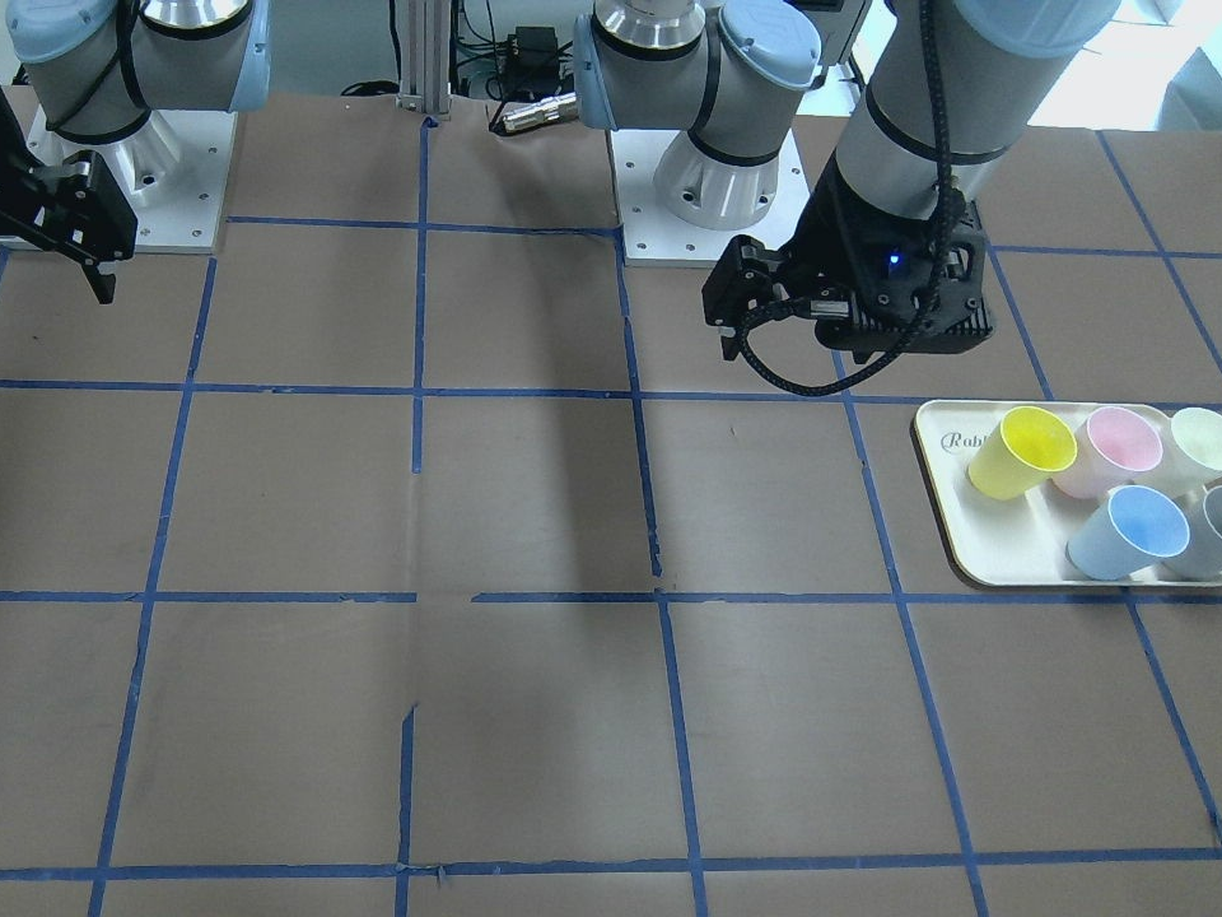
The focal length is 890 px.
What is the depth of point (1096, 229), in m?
1.146
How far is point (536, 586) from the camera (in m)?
0.863
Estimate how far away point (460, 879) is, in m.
0.731
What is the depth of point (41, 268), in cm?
103.7
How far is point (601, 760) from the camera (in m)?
0.785
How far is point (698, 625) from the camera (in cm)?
85.4
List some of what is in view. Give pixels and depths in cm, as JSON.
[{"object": "aluminium frame post", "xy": [424, 68], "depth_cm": 113.7}]
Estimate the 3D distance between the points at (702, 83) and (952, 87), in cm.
60.3
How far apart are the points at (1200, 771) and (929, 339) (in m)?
0.654
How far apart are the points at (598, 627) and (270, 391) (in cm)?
42.8
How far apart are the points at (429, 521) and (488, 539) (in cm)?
6.2
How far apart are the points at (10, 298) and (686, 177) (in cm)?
79.9
